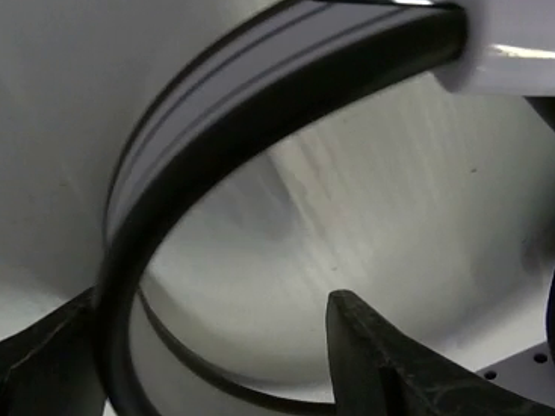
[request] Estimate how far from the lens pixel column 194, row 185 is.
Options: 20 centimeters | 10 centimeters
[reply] 10 centimeters
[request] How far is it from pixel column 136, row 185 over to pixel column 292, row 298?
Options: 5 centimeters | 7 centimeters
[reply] 7 centimeters
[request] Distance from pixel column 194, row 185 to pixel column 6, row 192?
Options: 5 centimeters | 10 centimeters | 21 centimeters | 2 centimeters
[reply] 5 centimeters
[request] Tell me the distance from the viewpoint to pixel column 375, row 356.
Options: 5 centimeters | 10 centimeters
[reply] 10 centimeters
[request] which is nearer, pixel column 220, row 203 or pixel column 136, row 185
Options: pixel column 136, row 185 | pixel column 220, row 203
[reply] pixel column 136, row 185
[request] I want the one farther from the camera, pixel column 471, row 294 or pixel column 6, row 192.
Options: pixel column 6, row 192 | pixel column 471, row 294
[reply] pixel column 471, row 294
